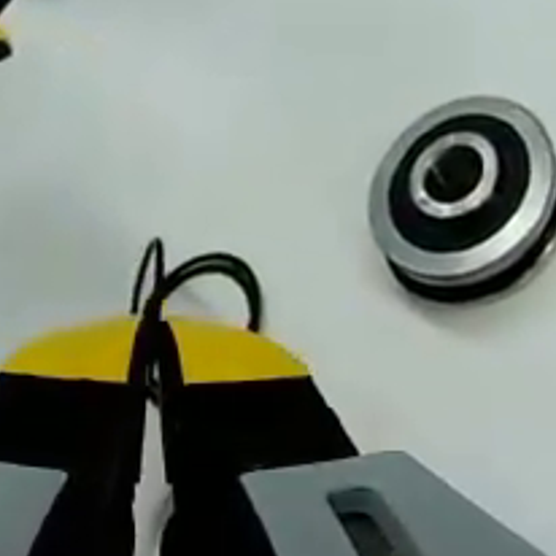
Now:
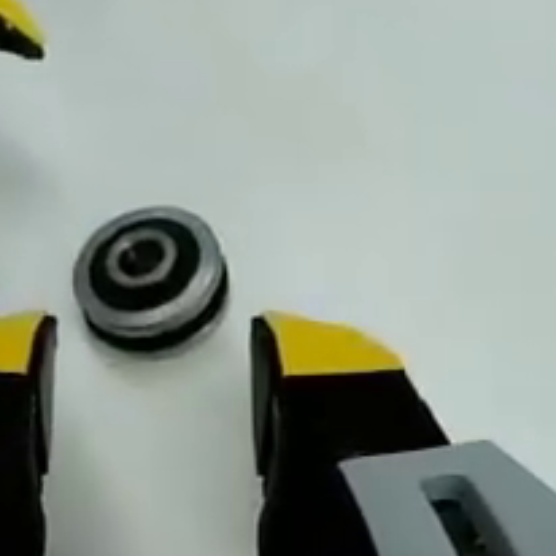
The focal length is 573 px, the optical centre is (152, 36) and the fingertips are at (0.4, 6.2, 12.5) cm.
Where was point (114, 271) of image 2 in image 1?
[421, 199]
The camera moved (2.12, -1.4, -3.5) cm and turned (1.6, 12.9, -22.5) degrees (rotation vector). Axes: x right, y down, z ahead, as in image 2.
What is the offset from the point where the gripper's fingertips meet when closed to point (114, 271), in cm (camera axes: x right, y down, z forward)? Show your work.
Match in image 1: (421, 199)
Lens distortion: too large to triangulate
Depth ≈ 14.5 cm
Right of the camera ≈ -1.0 cm
Down from the camera ≈ 6.3 cm
From the fingertips = (right, down, depth) - fingertips = (-1.0, 6.3, 14.5) - (0.4, 6.2, 12.5) = (-1.4, 0.1, 2.0) cm
Would closing now pinch that exact spot? no
